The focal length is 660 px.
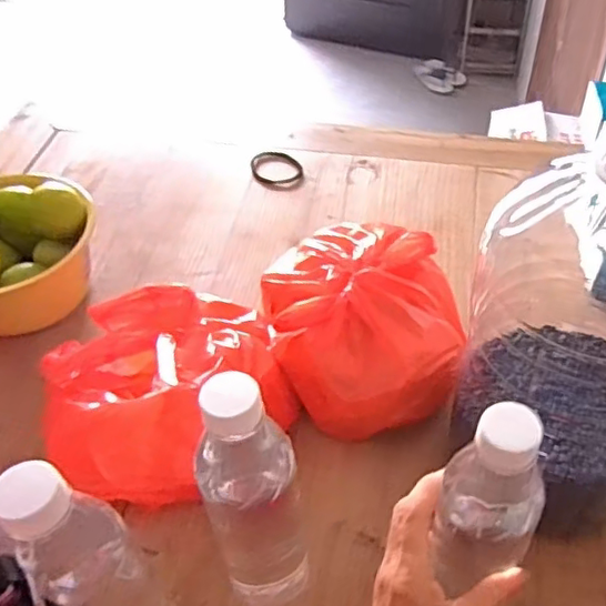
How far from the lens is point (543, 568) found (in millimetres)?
493

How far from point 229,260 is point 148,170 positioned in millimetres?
217

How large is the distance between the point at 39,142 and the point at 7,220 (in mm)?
315

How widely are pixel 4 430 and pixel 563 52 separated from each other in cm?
173.8

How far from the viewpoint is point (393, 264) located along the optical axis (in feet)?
1.948

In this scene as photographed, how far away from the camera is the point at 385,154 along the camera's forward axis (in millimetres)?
927

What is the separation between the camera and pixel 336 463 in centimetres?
58.5

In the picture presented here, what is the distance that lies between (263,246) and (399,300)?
0.260 metres

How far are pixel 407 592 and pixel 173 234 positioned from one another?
556mm

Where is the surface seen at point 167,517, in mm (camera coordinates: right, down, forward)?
(-110, 180, 555)

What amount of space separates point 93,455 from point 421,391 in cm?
27.1

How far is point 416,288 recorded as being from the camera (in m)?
0.599

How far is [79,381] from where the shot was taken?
0.580 m

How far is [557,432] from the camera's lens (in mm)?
473

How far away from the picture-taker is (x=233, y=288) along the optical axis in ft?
2.455

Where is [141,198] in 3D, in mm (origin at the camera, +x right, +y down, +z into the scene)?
(-197, -127, 872)

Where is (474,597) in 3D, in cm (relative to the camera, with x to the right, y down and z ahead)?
(10.2, 17.6, 37.4)

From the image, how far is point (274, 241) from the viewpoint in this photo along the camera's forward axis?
799mm
